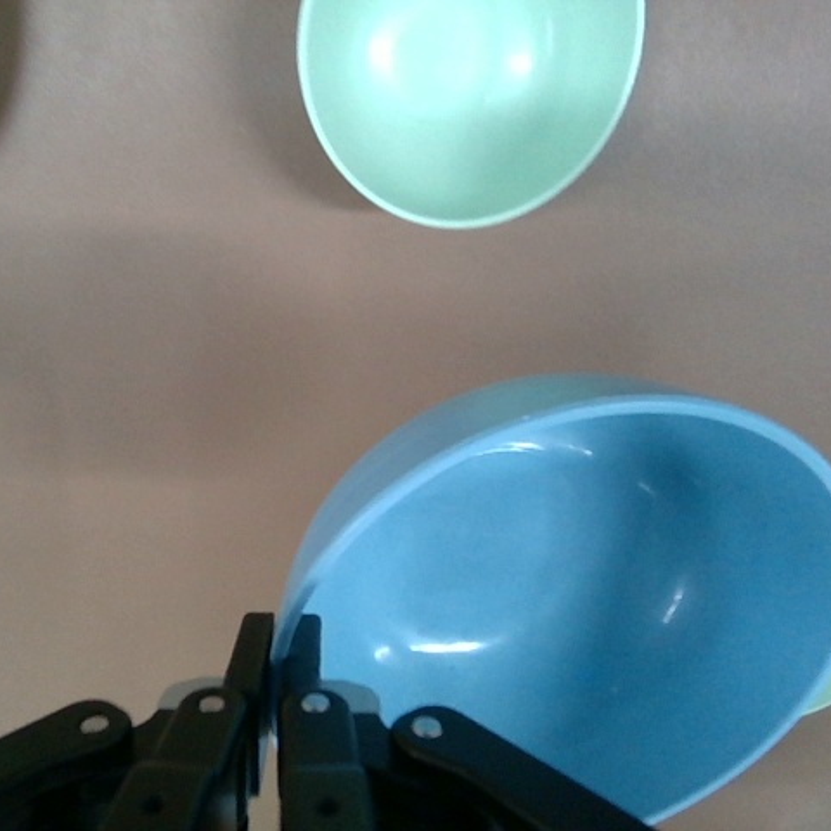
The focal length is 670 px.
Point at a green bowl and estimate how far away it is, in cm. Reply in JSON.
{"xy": [461, 111], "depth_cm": 30.7}
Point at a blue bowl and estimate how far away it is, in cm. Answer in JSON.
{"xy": [596, 563], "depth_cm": 19.2}
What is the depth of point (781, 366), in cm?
38.6
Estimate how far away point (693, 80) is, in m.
0.317
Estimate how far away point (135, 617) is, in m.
0.451
